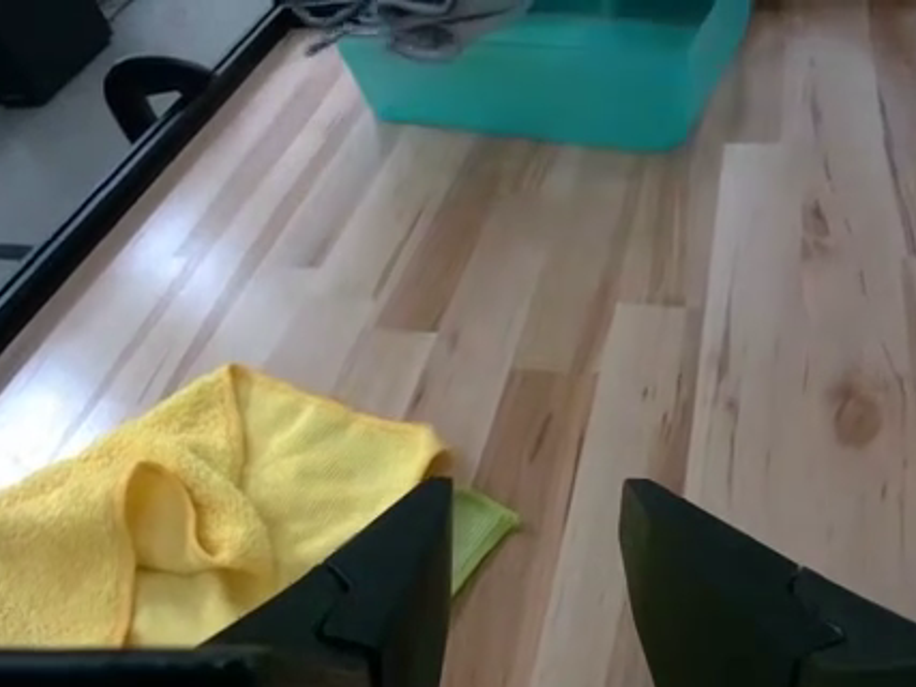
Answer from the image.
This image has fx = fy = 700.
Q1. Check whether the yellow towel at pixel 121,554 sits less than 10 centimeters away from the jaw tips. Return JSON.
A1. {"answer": false}

